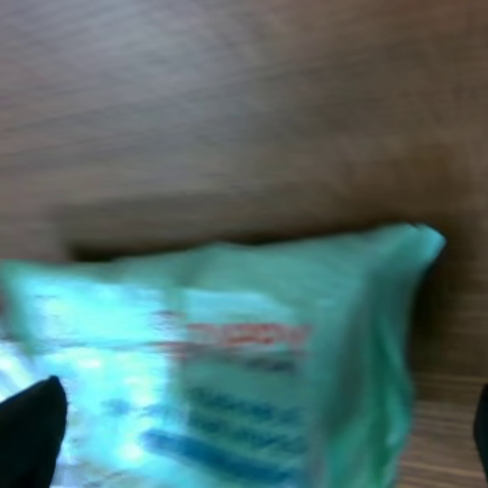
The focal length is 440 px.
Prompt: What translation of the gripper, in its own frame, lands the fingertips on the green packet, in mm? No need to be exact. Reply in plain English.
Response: 11 millimeters left, 6 millimeters up and 12 millimeters forward in the hand's frame.

